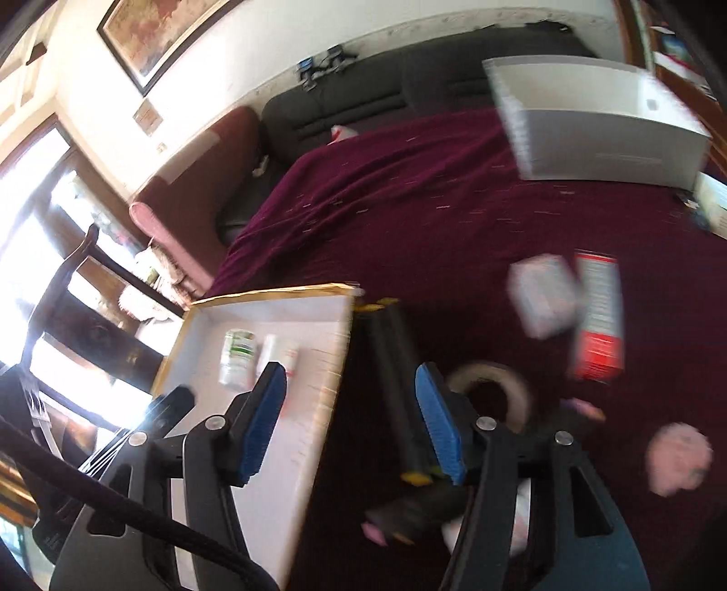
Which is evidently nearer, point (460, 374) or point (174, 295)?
point (460, 374)

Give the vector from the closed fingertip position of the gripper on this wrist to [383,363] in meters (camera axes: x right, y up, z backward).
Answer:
(0.024, -0.010, -0.069)

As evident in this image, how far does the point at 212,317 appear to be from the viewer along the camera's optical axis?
32.7 cm

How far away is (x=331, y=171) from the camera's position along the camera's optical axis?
0.459 m

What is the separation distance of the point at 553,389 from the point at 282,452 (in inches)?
8.17

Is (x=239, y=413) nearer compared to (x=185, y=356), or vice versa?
(x=239, y=413)

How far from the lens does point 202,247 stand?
120.8cm

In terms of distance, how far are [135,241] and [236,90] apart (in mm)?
2159

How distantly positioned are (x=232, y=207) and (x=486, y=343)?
1349 mm

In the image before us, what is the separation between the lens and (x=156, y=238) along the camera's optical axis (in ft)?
3.589

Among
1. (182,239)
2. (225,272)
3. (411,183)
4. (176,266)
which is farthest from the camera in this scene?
(176,266)

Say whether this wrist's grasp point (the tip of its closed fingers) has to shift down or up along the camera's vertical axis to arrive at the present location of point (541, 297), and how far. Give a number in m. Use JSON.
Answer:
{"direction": "up", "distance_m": 0.038}

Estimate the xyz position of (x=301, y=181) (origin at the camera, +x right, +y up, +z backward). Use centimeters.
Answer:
(-8.9, 21.9, -48.3)

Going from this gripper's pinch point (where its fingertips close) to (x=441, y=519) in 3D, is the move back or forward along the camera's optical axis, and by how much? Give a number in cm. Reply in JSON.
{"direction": "back", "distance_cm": 2.0}

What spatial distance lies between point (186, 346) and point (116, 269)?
462mm

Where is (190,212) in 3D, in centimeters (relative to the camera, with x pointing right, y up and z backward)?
(-74.0, 40.5, -111.3)

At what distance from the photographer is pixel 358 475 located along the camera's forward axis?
168 mm

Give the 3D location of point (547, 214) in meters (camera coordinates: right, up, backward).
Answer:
(0.197, 0.084, -0.218)

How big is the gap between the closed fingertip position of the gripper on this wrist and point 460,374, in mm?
81

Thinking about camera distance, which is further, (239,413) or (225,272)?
(225,272)

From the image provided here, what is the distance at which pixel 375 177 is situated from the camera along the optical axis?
37.1 cm

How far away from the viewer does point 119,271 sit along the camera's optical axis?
52.5 cm

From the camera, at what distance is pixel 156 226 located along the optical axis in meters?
1.015

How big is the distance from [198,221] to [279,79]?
3.186 feet

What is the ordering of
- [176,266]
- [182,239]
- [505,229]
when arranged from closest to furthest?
1. [505,229]
2. [182,239]
3. [176,266]

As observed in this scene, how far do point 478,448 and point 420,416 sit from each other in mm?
105

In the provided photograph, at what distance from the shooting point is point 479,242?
0.237 metres
